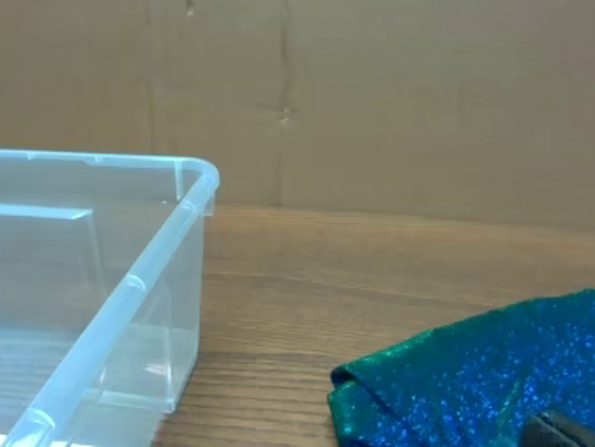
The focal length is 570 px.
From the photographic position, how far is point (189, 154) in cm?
64.4

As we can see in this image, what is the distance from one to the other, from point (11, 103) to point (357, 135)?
401 millimetres

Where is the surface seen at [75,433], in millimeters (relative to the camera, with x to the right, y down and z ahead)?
(-74, 70, 184)

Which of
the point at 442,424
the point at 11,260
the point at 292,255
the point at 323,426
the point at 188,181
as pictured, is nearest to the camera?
the point at 442,424

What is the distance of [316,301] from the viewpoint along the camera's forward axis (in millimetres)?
473

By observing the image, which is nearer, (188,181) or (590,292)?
(188,181)

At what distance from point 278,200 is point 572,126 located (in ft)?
1.01

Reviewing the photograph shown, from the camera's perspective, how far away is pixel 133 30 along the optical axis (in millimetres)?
599

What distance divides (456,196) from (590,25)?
19.9 centimetres

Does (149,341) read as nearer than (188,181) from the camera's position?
Yes

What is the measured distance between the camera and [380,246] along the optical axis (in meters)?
0.57

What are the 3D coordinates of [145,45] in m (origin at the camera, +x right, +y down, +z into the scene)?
(-0.163, -0.191, 0.603)

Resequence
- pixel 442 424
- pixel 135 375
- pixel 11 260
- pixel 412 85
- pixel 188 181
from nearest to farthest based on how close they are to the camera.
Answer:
pixel 135 375
pixel 442 424
pixel 188 181
pixel 11 260
pixel 412 85

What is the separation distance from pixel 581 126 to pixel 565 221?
101 mm

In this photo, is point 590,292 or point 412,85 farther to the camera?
point 412,85

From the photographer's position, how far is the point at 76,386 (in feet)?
0.59

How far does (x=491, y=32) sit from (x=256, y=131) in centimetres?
25.1

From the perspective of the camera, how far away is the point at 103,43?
60.7cm

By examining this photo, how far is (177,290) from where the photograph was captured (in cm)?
31.8

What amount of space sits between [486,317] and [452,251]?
169 millimetres

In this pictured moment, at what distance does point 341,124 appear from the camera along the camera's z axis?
61.1 cm

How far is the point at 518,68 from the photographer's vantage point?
0.57 metres

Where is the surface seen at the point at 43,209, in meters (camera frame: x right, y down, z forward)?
(-0.179, -0.010, 0.389)
